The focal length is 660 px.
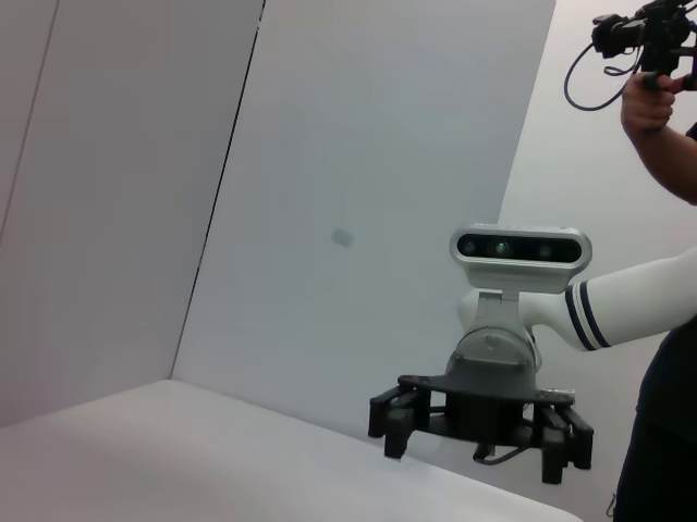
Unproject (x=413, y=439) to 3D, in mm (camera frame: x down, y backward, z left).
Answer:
(245, -925, -100)

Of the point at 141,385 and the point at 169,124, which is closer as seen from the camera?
the point at 169,124

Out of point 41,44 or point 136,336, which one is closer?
point 41,44

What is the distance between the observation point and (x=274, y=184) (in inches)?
38.61

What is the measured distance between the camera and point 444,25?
93.1 centimetres

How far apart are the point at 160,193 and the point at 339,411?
390mm

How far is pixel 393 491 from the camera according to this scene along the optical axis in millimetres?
773

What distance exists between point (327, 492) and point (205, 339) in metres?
0.363

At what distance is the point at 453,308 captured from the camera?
916mm

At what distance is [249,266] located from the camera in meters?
0.986

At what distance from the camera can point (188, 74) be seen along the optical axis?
838 millimetres

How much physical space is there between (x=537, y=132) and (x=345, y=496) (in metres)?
1.117

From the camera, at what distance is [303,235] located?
968 millimetres

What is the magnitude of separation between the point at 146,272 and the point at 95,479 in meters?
0.311

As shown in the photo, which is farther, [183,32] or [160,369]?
[160,369]

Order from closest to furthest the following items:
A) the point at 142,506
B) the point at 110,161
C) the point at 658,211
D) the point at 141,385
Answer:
the point at 142,506
the point at 110,161
the point at 141,385
the point at 658,211

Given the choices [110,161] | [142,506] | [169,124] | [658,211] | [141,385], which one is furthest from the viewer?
[658,211]

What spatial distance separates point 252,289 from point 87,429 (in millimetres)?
326

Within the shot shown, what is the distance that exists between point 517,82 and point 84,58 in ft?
1.819

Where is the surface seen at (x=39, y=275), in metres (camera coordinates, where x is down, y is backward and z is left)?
(0.012, -0.662, 0.298)

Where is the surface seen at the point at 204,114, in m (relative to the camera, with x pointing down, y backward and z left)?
(-0.203, -0.902, 0.185)

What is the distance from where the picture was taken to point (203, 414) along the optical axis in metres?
0.868

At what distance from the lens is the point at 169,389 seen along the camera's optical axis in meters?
0.940
